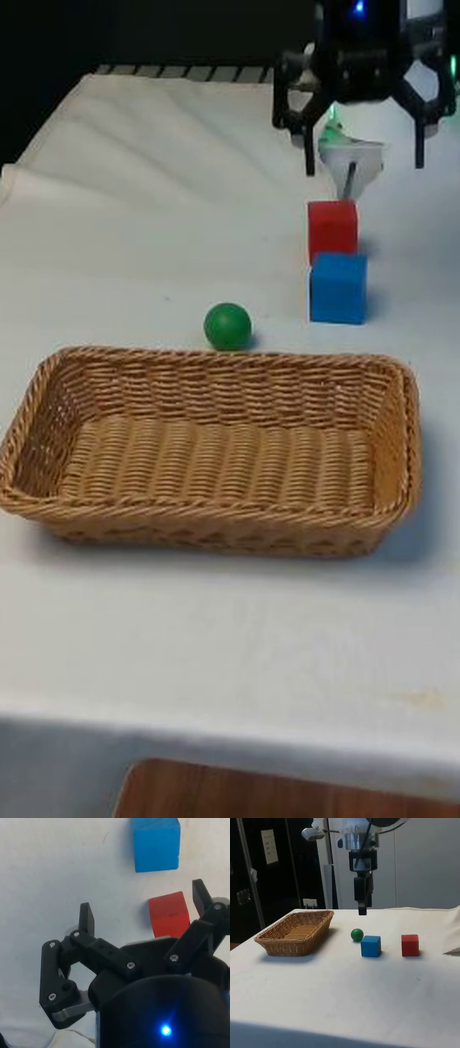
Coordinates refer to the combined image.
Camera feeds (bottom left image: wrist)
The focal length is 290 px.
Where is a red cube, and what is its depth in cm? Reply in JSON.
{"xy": [169, 913], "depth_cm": 38.0}
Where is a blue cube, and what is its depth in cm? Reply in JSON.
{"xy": [156, 844], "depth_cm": 31.3}
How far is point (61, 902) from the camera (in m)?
0.428
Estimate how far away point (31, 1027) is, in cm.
65.8
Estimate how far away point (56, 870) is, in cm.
39.3
